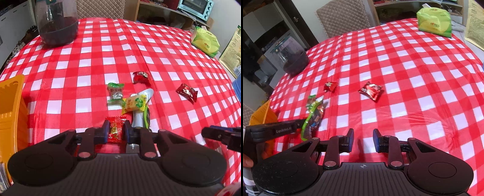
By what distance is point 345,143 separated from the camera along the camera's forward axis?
0.095 meters

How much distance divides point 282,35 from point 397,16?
2.743 metres

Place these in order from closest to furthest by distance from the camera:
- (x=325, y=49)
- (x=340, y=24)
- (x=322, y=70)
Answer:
(x=322, y=70) → (x=325, y=49) → (x=340, y=24)

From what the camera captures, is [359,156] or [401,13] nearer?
[359,156]

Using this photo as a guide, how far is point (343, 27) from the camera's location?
0.866m

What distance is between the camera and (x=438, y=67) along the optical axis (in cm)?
21.7

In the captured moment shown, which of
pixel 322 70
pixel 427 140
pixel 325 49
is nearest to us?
pixel 427 140

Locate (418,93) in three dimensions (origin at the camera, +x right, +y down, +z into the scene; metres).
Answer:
(0.109, -0.021, 0.204)

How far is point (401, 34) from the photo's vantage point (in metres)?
0.334

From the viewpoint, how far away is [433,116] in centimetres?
17.1

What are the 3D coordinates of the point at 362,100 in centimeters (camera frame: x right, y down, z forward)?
(-0.2, -0.8, 24.0)

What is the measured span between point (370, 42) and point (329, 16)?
774mm

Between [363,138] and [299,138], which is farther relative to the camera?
[299,138]

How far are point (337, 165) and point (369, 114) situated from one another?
0.164 m

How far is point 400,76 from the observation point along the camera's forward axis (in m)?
0.239

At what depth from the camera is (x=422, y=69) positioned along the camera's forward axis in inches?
9.03

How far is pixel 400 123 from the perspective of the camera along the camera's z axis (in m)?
0.187

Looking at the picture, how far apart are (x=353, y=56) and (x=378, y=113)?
0.224 metres

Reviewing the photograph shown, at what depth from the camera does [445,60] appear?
0.723 ft

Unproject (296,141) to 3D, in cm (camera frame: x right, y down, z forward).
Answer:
(-17.1, 9.6, 23.9)

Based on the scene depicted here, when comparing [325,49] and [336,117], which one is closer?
[336,117]

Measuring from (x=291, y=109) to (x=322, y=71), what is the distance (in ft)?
0.550

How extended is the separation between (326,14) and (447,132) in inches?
45.22
